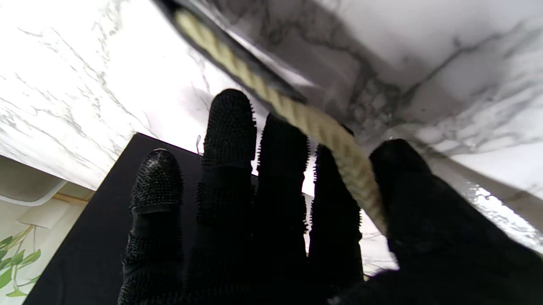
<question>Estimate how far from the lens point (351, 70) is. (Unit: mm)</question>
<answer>87 mm</answer>
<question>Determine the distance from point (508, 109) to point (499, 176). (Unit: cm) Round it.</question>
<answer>5 cm</answer>
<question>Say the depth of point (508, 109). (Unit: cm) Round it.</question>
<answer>8 cm</answer>
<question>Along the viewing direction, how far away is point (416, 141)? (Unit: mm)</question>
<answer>108 mm</answer>
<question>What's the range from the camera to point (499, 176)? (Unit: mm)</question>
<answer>112 mm</answer>
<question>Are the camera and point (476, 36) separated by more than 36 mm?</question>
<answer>yes</answer>
